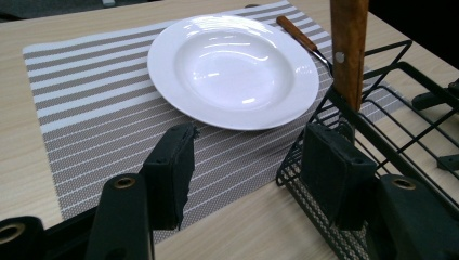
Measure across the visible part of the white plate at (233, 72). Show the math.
Physical size: about 20.4 cm
Edge pixels: (149, 55), (318, 89)
Size in the image = sqrt((318 - 149)^2 + (89 - 55)^2) = 172 px
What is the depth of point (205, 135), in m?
0.264
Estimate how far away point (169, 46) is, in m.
0.297
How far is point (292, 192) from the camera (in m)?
0.220
